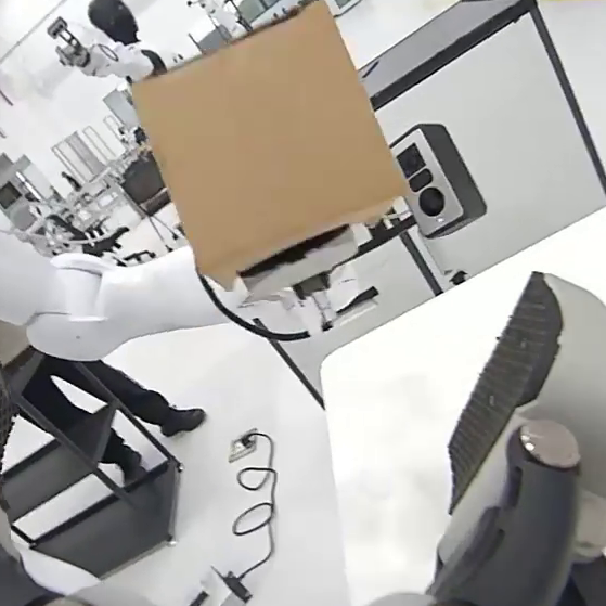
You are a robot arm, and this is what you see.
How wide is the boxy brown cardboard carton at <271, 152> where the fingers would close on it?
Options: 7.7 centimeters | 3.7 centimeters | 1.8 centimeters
7.7 centimeters
